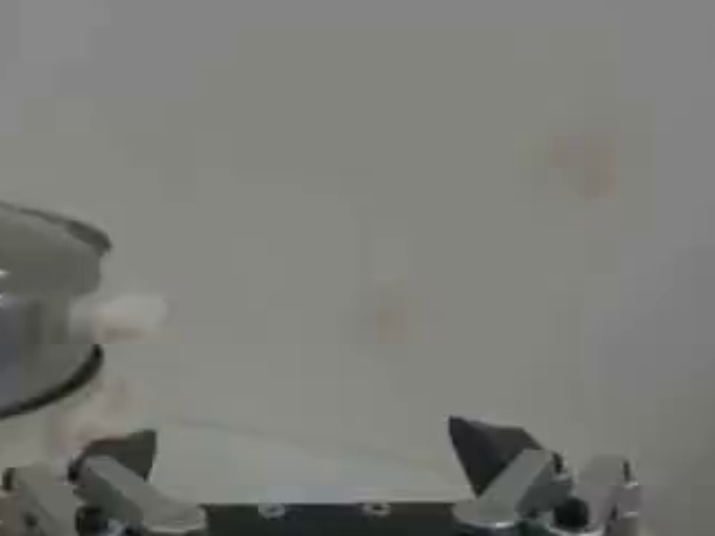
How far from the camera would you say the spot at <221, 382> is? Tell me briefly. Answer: Roughly 731 mm.
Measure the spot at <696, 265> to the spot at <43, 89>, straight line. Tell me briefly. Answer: Looks like 654 mm.
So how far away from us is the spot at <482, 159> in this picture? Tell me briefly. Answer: Roughly 692 mm from the viewpoint.
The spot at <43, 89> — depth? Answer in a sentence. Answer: I'd estimate 685 mm.
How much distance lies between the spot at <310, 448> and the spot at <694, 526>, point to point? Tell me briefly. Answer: Around 398 mm, point to point.
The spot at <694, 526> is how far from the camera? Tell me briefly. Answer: 769 mm from the camera.
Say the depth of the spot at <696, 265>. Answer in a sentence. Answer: The depth is 714 mm.
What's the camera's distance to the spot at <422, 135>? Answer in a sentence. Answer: The depth is 689 mm.
